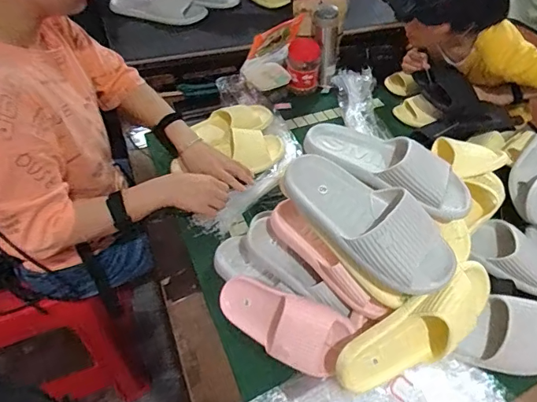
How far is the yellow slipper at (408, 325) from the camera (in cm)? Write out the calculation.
Edge pixels: (340, 385), (489, 282)
True size across the line of sight: about 26.0 cm
Size in the image = sqrt((489 - 340)^2 + (385 - 282)^2) = 181 px
Focal length: about 450 px
Distance from the camera = focal length * true size / size in the image = 450 * 26.0 / 181 = 64.6 cm
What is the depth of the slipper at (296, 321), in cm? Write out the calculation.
Edge pixels: (221, 289), (332, 348)
True size across the line of sight: about 19.5 cm
Size in the image = sqrt((332 - 221)^2 + (348 - 289)^2) = 126 px
Distance from the camera = focal length * true size / size in the image = 450 * 19.5 / 126 = 69.6 cm
